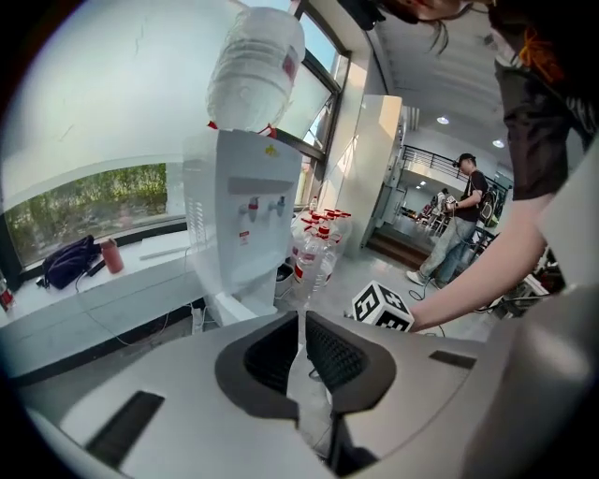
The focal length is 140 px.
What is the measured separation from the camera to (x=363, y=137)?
1.218 m

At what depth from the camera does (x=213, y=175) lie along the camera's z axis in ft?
0.812

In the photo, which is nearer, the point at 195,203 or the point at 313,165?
the point at 195,203

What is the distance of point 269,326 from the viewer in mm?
80

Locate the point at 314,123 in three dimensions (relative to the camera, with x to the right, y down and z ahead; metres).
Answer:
(0.158, -1.390, 1.360)

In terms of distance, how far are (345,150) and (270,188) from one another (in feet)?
4.698

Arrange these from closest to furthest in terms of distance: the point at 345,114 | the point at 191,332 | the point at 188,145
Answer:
the point at 188,145
the point at 191,332
the point at 345,114

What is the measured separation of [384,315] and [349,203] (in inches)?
59.83

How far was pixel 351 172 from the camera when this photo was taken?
1410 millimetres

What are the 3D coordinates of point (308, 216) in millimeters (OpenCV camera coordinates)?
(55, -200, 1095)

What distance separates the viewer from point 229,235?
351mm

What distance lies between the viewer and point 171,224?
657mm

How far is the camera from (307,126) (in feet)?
4.154

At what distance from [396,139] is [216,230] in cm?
175.6

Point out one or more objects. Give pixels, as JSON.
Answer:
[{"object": "big bottle", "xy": [255, 70]}]

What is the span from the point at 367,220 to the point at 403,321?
1453 mm

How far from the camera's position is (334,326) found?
8.2 cm

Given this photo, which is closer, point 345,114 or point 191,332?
point 191,332
